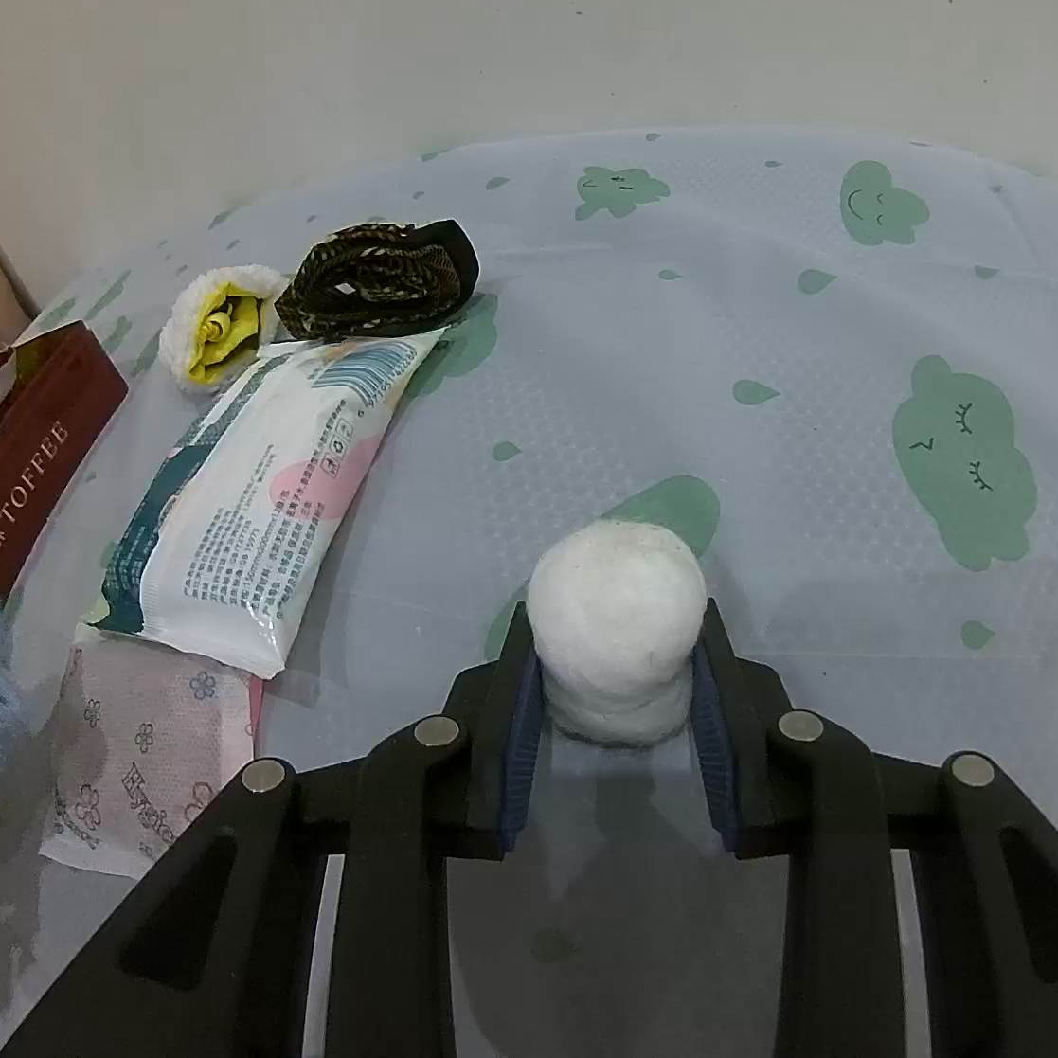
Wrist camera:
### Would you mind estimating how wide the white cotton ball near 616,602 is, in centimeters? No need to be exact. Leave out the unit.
3

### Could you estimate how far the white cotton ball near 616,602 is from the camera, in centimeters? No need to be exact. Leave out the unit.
10

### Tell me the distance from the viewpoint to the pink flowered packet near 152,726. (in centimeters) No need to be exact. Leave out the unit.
11

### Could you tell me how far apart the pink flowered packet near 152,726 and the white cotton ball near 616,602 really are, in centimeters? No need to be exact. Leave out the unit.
13

